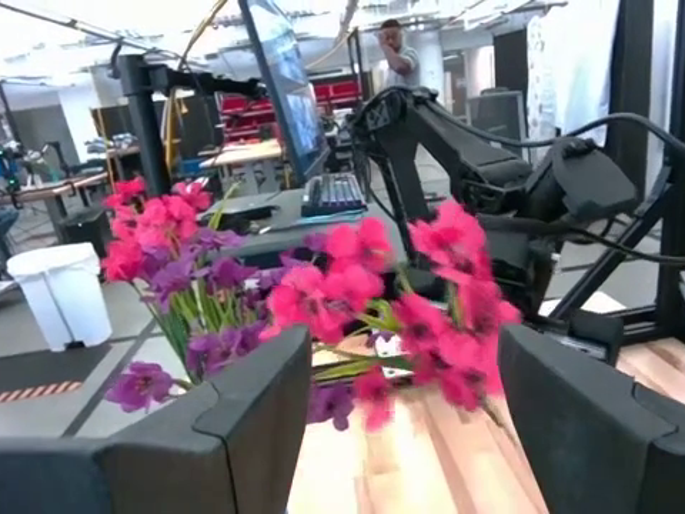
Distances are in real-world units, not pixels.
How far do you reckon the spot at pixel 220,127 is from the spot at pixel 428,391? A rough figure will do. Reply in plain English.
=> The distance from the spot at pixel 220,127 to the spot at pixel 428,391 is 465 centimeters.
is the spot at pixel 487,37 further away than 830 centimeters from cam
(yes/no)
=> no
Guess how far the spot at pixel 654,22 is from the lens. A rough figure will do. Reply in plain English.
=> The depth of the spot at pixel 654,22 is 300 centimeters.
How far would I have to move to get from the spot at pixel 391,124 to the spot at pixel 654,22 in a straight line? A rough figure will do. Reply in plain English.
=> The 3D distance between the spot at pixel 391,124 and the spot at pixel 654,22 comes to 347 centimeters.
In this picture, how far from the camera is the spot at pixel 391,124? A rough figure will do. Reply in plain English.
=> Seen from the camera, the spot at pixel 391,124 lies at a depth of 59 centimeters.
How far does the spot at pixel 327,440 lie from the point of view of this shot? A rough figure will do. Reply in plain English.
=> The picture puts the spot at pixel 327,440 at a depth of 58 centimeters.
